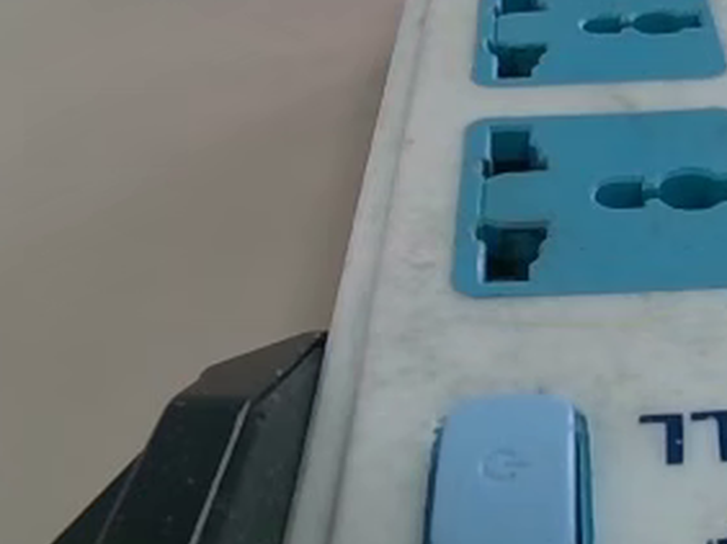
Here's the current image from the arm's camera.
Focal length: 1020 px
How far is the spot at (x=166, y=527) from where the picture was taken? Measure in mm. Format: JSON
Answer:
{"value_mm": 67}
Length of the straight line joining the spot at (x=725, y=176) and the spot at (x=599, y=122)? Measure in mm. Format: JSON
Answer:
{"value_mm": 17}
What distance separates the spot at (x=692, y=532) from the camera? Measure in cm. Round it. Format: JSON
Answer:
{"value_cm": 7}
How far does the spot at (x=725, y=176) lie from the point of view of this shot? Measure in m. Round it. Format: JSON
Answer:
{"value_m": 0.10}
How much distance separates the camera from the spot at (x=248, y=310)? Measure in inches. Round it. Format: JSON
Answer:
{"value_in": 5}
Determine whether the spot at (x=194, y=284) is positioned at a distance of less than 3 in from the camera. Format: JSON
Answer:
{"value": false}
